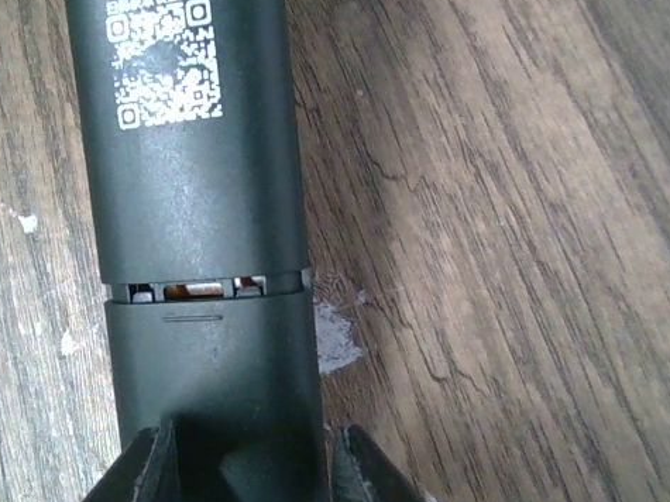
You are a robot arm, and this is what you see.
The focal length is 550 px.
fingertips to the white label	19 millimetres left; 67 millimetres up; 23 millimetres forward
